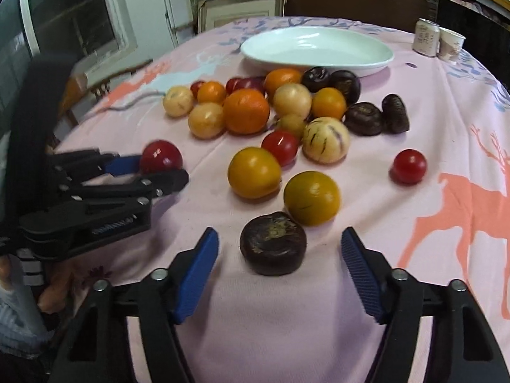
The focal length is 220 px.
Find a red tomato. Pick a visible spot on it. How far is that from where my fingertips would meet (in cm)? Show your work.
Where the fingertips would meet: pixel (282, 235), depth ≈ 12.9 cm
Red tomato: pixel (280, 144), depth ≈ 17.3 cm
Ahead = object depth - fingertip depth = 17.3 - 12.9 = 4.4 cm
Right of the fingertips ≈ -0.2 cm
Down from the fingertips ≈ -6.1 cm
Distance = √(ahead² + right² + down²) = √(4.4² + (-0.2)² + (-6.1)²) = 7.5 cm
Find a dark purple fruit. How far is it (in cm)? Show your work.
Position in the image: (272, 242)
Opposite edges: (242, 253), (305, 236)
Size in the image = √((305 - 242)² + (253 - 236)²) = 65 px
Physical size ≈ 3.9 cm
Depth = focal length × physical size / size in the image = 220 × 3.9 / 65 = 13.2 cm
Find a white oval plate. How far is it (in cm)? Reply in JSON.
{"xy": [302, 48], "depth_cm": 37.3}
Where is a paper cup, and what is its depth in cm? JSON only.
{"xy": [447, 42], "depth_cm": 34.1}
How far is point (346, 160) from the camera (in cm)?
18.9
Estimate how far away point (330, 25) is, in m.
0.523
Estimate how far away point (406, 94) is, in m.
0.262
